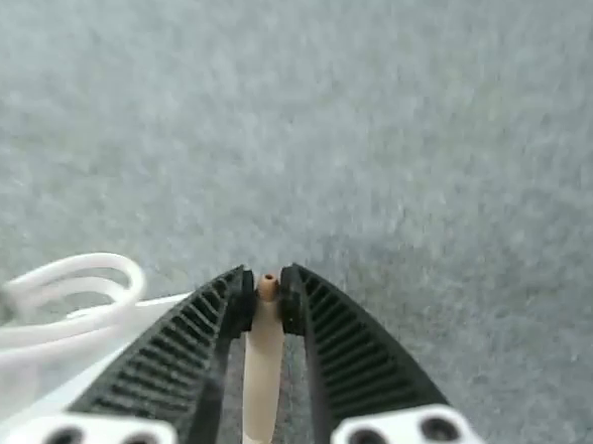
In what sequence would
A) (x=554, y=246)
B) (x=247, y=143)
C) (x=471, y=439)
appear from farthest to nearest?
1. (x=247, y=143)
2. (x=554, y=246)
3. (x=471, y=439)

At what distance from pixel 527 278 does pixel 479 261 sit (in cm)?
2.4

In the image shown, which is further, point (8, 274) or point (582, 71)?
point (8, 274)

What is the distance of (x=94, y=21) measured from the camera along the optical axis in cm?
32.8

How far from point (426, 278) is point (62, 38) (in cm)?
30.1

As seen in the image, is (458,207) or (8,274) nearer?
(458,207)

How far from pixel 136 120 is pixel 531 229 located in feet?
0.809

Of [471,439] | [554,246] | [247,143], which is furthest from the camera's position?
[247,143]

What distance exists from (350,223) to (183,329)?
0.531 feet

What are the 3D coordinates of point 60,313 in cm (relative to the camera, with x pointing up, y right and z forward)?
(-5.5, -14.1, 27.5)

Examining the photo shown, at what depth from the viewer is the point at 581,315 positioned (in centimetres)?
22.5

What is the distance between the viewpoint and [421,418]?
7.8 cm

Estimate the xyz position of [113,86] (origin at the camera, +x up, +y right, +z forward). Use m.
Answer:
(0.093, -0.125, 0.313)

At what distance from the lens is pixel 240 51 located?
298 millimetres

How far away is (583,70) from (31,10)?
0.374 m

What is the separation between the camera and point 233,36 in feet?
0.988

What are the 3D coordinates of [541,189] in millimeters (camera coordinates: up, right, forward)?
(17, 128, 241)

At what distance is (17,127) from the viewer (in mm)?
324

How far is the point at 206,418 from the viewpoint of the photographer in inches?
3.58

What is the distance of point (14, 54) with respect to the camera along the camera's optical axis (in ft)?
1.109

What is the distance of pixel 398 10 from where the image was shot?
28.0 cm

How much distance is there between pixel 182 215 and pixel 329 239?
9.3cm

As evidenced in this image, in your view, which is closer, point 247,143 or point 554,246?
point 554,246
